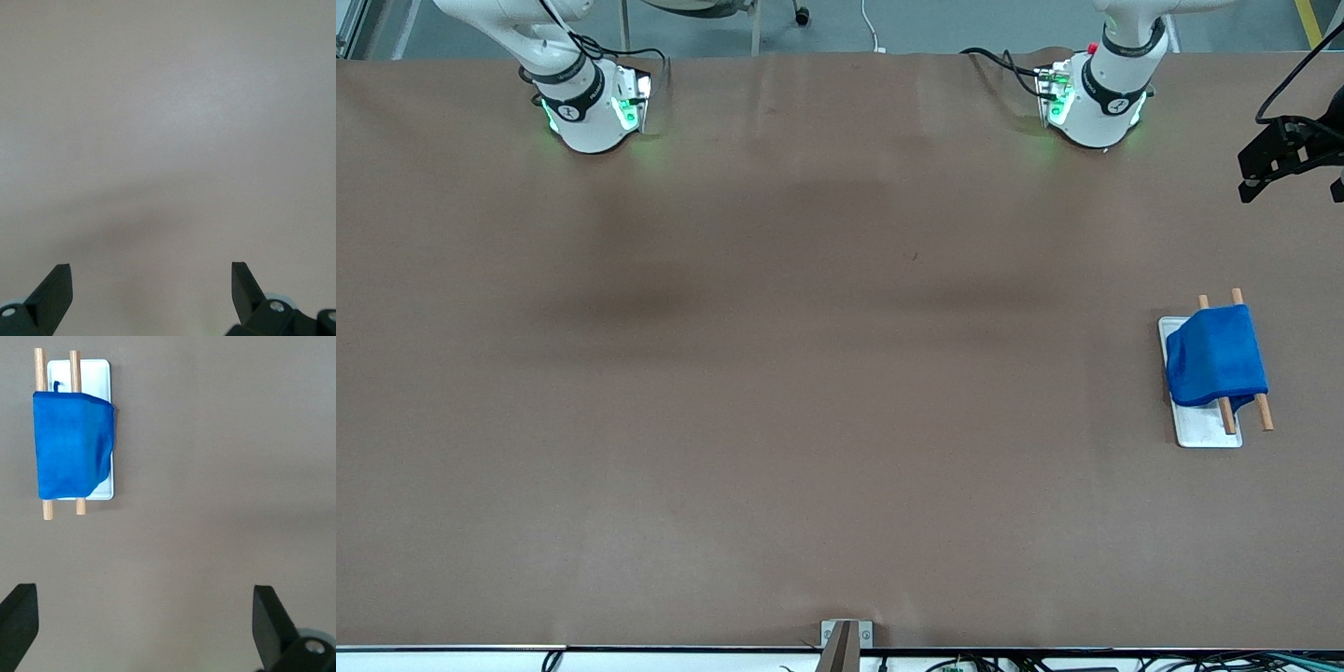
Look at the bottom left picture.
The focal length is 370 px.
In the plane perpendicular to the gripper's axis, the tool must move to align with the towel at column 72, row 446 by 12.9 centimetres to the left and 6.4 centimetres up.
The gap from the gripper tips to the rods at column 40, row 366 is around 43.2 centimetres.
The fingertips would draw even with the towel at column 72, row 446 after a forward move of 37.2 centimetres.
